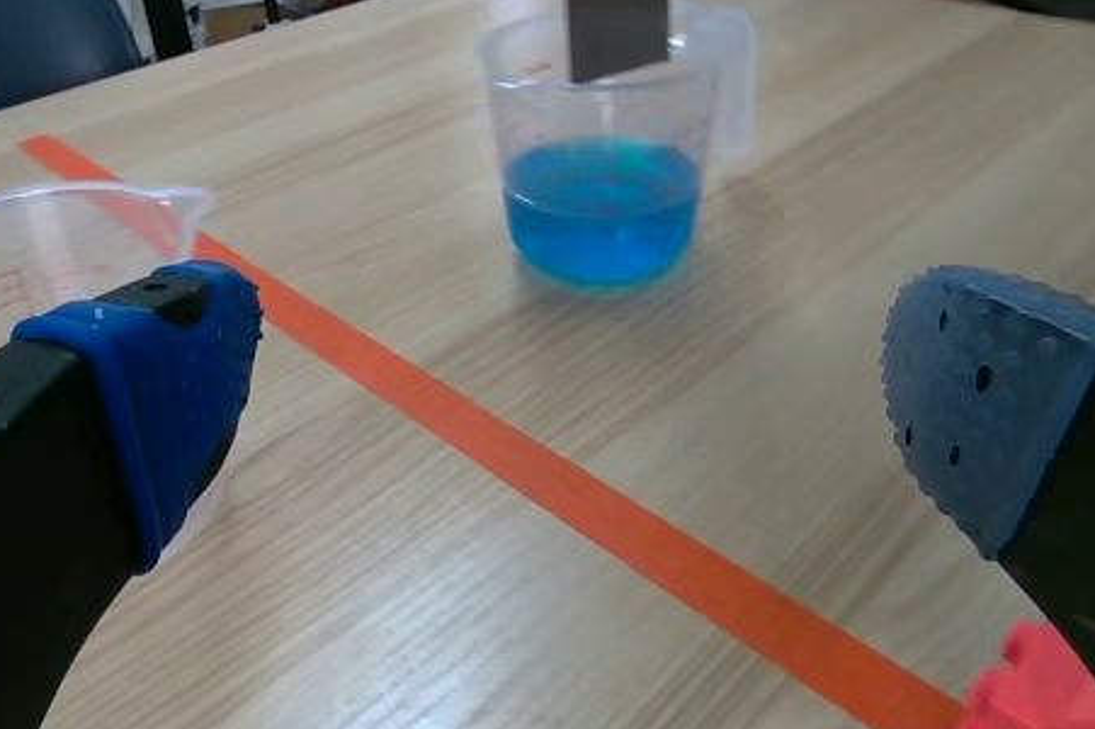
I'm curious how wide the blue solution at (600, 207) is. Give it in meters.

Roughly 0.072 meters.

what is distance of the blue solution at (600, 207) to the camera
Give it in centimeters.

Roughly 34.9 centimeters.

